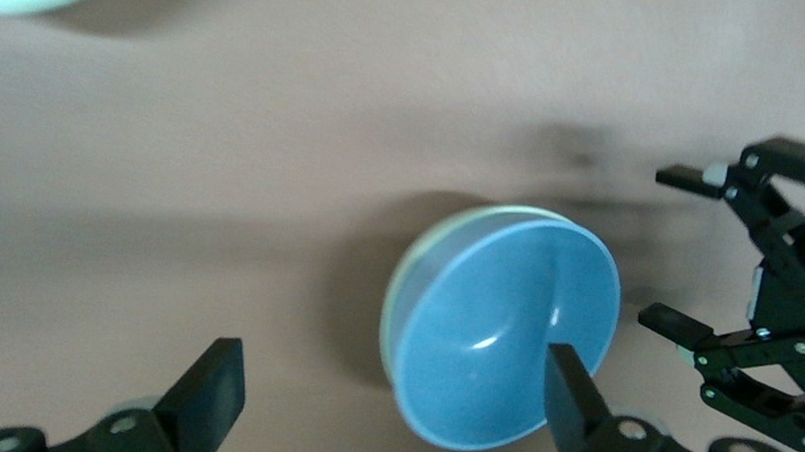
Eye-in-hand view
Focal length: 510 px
Does the green bowl @ (391, 309) lie closer than 2 inches to the tips of the claw?
A. No
B. Yes
A
